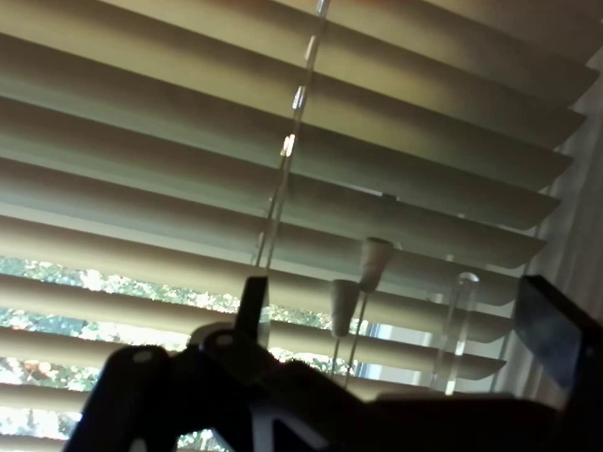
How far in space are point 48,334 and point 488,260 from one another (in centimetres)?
18.8

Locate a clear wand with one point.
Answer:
(460, 333)

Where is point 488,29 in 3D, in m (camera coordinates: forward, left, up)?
(0.198, -0.080, 0.085)

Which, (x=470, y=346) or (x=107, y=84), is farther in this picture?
(x=470, y=346)

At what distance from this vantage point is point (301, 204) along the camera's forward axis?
0.188m

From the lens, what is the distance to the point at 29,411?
177 millimetres

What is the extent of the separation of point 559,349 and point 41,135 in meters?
0.181

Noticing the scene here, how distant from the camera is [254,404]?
0.311 feet

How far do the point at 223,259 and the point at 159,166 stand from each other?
0.043 m

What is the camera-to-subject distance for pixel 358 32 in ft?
0.608

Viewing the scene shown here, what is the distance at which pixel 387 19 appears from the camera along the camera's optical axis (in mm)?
188

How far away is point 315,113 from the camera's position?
0.605ft

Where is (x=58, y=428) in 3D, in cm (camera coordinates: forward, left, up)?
(18.1, 9.5, -7.9)

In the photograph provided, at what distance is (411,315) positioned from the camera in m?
0.210

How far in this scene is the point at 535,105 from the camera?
20.6 cm

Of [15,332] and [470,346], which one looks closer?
[15,332]

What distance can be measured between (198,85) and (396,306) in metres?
0.125
